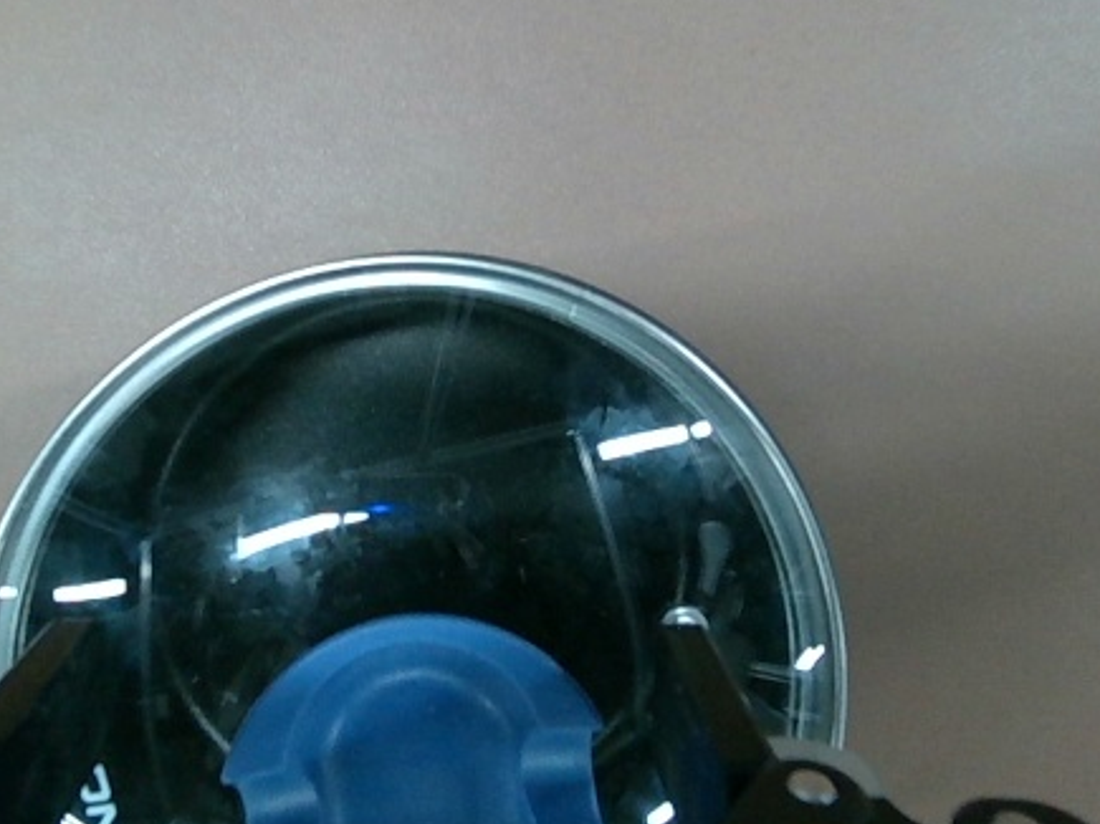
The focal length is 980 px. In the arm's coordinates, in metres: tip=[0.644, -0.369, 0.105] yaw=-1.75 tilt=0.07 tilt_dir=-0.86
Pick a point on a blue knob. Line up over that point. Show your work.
Blue knob: pixel (413, 772)
Spot straight below the gripper: (381, 646)
Offset right in the image ≈ 0.005 m
Offset up in the image ≈ -0.007 m
Image right, in the arm's axes = (cos(yaw), sin(yaw)) = (cos(-1.75), sin(-1.75)) = (-0.178, -0.984)
Image up, in the arm's axes = (-sin(yaw), cos(yaw)) = (0.984, -0.178)
Move = offset right × image right + offset up × image up = 0.005 × (-0.178, -0.984) + (-0.007) × (0.984, -0.178) = (-0.008, -0.004) m
Goal = tip + move = (0.644, -0.369) + (-0.008, -0.004) = (0.636, -0.373) m
Distance to move = √((-0.008)² + (-0.004)²) = 0.009 m
Lined up already (within 0.02 m)? 0.009 < 0.02, so yes
